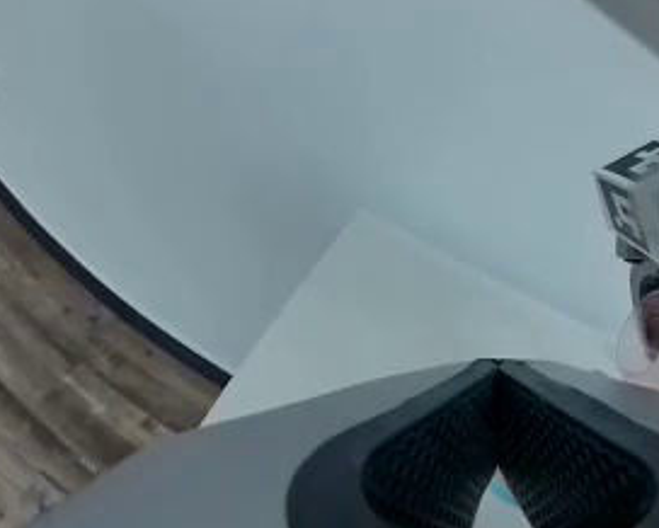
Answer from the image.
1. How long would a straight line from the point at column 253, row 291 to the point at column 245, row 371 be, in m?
0.639
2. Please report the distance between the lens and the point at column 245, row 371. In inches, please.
13.5
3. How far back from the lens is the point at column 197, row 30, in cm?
74.9
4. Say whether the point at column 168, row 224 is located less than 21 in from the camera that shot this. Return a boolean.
False
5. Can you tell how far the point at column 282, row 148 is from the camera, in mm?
782
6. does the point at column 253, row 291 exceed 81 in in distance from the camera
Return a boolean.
False
